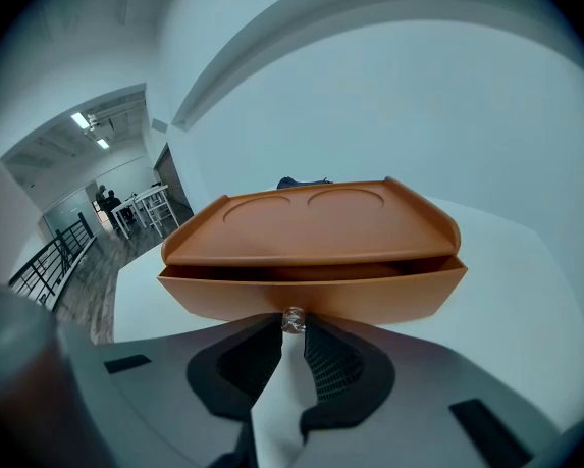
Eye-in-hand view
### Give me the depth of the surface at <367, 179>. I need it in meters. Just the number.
0.622

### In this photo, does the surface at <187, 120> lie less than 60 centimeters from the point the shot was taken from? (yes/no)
no

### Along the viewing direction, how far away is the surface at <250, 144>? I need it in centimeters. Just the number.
96.3

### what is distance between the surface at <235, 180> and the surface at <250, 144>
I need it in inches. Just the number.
17.1

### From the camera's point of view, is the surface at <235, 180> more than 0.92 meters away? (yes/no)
yes

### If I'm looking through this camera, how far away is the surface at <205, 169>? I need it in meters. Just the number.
1.640

